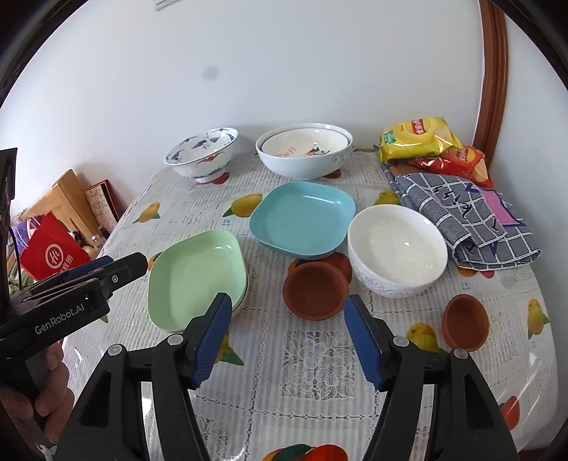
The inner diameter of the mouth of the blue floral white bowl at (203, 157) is 6.6 inches.
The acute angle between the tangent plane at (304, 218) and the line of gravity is 84 degrees.
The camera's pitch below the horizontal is 46 degrees.
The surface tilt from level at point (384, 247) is 20 degrees.
